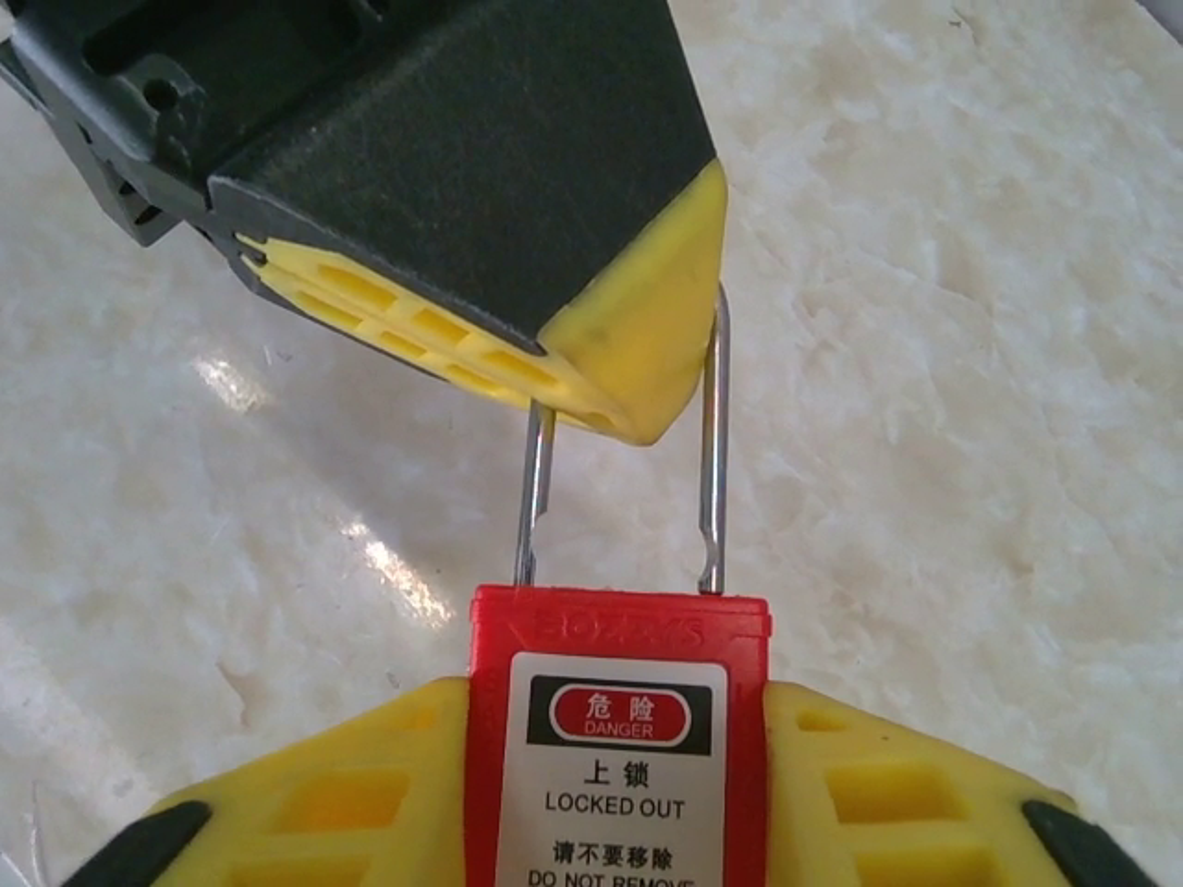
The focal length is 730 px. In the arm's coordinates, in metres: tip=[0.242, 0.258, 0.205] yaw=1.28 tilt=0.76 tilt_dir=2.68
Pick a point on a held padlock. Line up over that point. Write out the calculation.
Held padlock: at (620, 795)
Spot straight below the gripper: (596, 725)
Error right in the picture ≈ 0.000 m
Error up in the picture ≈ -0.007 m
Picture right, in the arm's axes = (cos(yaw), sin(yaw)) = (cos(1.28), sin(1.28)) = (0.287, 0.958)
Picture up, in the arm's axes = (-sin(yaw), cos(yaw)) = (-0.958, 0.287)
Move = error right · picture right + error up · picture up = 0.000 · (0.287, 0.958) + (-0.007) · (-0.958, 0.287) = (0.007, -0.002) m
New position = tip + move = (0.242, 0.258) + (0.007, -0.002) = (0.249, 0.256) m
Length of the move = √(0.007² + (-0.002)²) = 0.007 m
Lined up before the move (within 0.02 m)? 0.007 < 0.02, so yes
